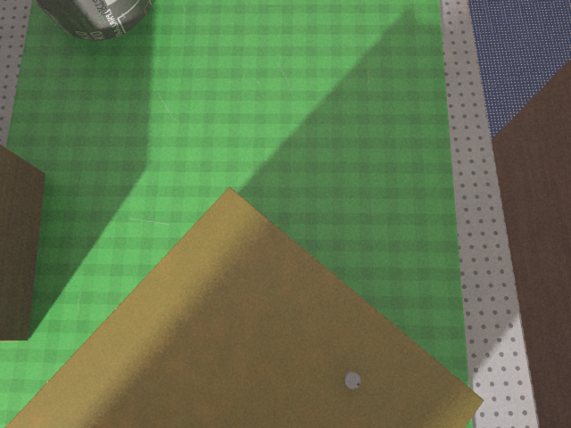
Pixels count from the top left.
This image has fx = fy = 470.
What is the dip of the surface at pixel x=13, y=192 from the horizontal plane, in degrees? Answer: 90°
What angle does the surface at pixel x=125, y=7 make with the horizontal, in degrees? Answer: 85°
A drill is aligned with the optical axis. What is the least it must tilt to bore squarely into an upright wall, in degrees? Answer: 75°
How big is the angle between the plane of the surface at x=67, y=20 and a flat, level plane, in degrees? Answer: 85°
